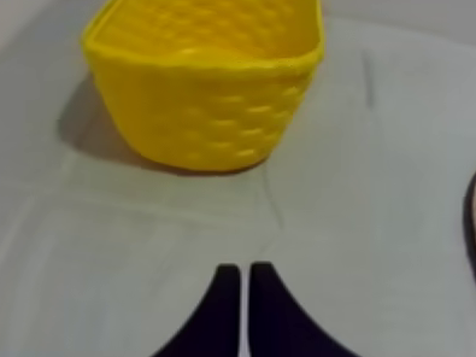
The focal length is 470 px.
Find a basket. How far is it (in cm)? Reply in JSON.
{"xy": [207, 66], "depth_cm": 31.3}
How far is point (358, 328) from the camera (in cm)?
31.0
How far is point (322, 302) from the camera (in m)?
0.327
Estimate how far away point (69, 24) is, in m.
0.617
